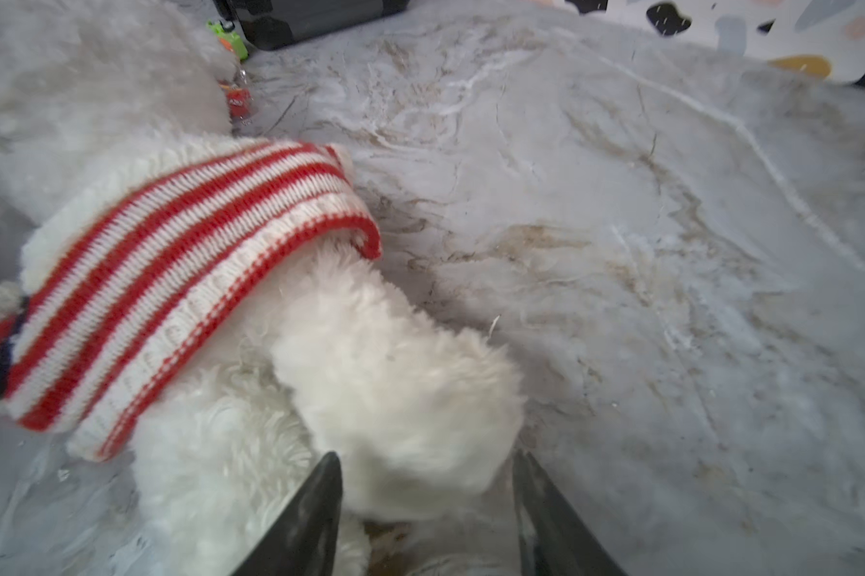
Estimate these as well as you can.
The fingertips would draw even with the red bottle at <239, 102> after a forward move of 0.288 m.
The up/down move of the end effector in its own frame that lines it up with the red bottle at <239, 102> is 0.090 m up.
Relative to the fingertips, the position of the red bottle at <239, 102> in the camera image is higher.
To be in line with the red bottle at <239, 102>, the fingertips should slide 0.174 m left.
